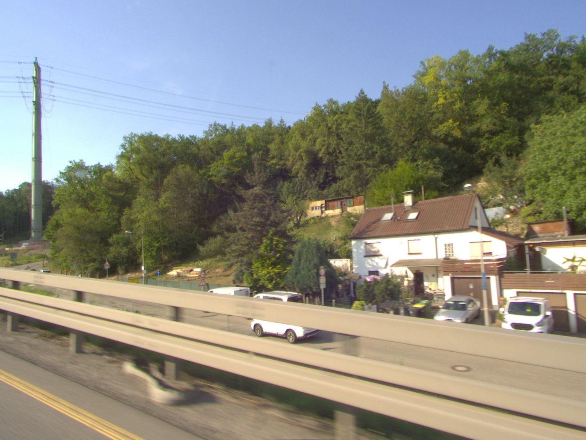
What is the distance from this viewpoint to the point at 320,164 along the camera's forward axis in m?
70.5

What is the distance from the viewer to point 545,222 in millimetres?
29310

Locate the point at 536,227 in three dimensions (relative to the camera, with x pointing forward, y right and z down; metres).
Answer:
(29.89, 20.62, 0.65)

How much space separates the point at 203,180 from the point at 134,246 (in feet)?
51.7

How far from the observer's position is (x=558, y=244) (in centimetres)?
2592

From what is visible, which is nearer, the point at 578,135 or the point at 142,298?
the point at 578,135

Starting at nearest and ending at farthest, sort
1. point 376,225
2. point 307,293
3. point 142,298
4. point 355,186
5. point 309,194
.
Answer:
point 307,293
point 376,225
point 142,298
point 355,186
point 309,194

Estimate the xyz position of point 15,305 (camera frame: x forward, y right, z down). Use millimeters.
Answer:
(5104, -3864, 1142)

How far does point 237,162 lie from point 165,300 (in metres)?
40.8

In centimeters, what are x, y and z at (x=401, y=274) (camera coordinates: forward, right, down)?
(2649, 812, 391)

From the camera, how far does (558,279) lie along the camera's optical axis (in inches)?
827

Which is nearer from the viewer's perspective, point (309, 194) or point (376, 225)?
point (376, 225)

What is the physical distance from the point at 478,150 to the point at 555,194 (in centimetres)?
2587

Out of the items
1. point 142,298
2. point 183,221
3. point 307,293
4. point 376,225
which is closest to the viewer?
point 307,293

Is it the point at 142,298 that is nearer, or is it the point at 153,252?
the point at 142,298

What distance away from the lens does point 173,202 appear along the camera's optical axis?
61.1 metres

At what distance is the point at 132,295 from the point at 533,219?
1675 inches

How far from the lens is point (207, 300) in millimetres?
29960

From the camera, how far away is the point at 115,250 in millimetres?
58533

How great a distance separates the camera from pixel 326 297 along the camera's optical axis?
29.3m

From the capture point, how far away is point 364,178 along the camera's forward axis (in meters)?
51.9

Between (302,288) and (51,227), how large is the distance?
65.2m

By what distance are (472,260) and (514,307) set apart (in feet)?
26.0
